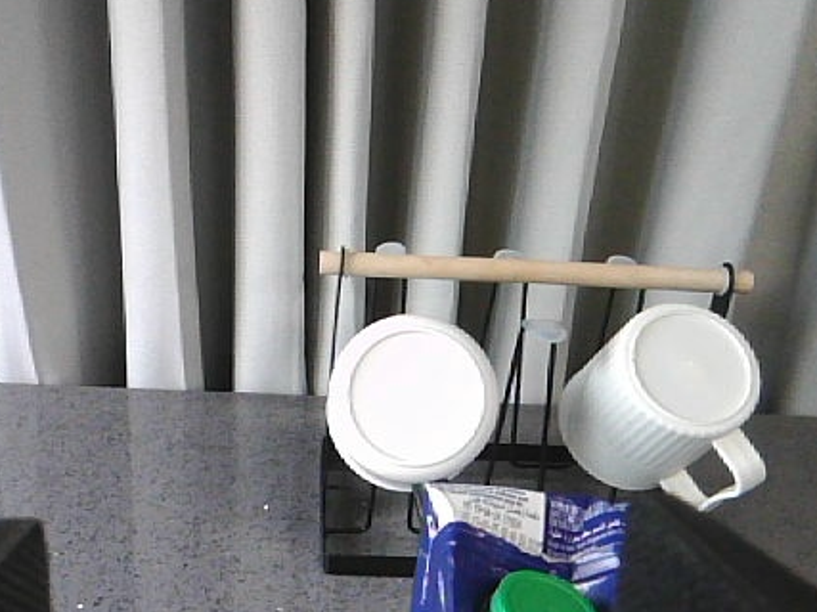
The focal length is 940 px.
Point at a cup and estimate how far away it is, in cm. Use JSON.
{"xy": [668, 393], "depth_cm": 47.4}
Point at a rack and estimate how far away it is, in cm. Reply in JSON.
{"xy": [370, 523], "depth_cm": 57.8}
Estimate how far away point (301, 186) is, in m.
0.649
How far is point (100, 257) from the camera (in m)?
0.708
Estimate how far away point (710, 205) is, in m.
0.644
